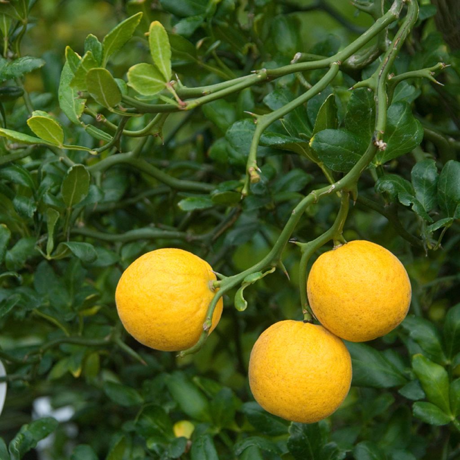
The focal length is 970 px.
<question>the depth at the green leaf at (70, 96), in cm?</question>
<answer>41.2 centimetres</answer>
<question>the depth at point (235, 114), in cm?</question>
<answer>50.2 centimetres</answer>
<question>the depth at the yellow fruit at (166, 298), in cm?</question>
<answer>38.6 centimetres</answer>
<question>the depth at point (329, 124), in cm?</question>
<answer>42.3 centimetres</answer>
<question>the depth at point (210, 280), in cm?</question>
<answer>40.0 centimetres</answer>
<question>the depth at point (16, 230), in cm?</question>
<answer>50.8 centimetres</answer>
